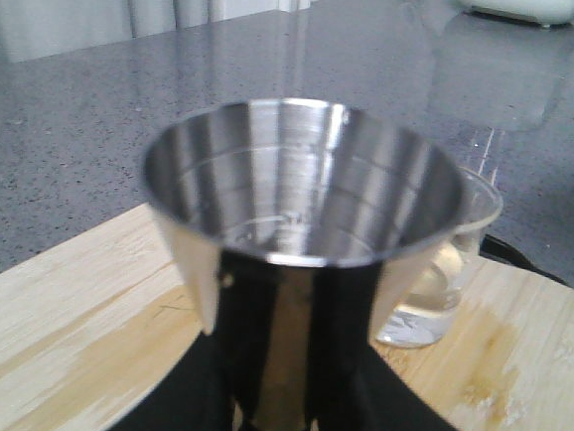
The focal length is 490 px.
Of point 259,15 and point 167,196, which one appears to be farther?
point 259,15

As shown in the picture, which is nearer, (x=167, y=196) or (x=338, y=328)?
(x=338, y=328)

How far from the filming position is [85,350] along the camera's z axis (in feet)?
0.61

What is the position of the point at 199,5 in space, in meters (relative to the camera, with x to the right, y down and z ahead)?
(-0.114, -0.272, 0.629)

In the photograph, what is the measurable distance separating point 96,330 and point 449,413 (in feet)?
0.44

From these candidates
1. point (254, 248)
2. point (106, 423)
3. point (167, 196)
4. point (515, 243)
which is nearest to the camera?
point (167, 196)

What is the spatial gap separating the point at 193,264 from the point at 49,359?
0.14 meters

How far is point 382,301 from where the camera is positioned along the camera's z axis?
71 millimetres

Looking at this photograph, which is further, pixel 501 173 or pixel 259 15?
pixel 259 15

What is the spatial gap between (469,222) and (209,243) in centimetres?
12.9

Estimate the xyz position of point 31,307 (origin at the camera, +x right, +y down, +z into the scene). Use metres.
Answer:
(-0.105, 0.037, 0.202)

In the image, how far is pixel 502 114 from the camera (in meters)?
0.45

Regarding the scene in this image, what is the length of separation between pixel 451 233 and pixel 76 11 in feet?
1.80

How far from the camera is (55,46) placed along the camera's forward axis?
51.8 cm

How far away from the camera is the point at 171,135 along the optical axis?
95mm

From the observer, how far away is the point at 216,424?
0.227 ft

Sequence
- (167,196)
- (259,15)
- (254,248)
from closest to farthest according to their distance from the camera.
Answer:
1. (167,196)
2. (254,248)
3. (259,15)

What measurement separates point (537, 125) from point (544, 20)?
0.38 m

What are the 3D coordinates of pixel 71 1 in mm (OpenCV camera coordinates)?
(-225, -224, 509)

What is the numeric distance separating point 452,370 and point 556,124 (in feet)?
1.09

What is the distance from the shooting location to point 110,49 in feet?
1.75

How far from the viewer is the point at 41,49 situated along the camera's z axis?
1.674 ft

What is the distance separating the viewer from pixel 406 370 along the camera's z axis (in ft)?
0.61
